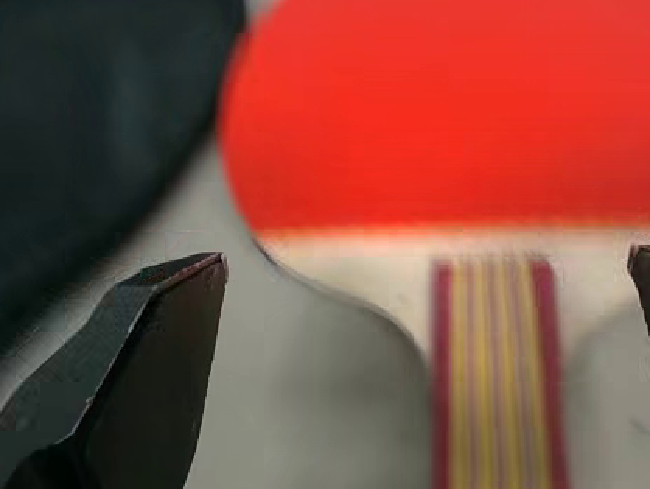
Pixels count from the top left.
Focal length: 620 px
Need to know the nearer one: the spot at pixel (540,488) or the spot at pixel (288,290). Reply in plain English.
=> The spot at pixel (540,488) is closer to the camera.
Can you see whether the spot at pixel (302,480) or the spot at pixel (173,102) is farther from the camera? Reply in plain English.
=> The farther one is the spot at pixel (173,102).
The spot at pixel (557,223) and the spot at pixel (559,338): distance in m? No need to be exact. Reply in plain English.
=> My estimate is 0.03 m.
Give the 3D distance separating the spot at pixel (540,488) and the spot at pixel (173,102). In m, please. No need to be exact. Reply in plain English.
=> Straight line: 0.15 m.
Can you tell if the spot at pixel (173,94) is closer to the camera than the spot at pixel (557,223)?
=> no
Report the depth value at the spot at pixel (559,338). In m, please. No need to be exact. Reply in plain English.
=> I'd estimate 0.13 m.
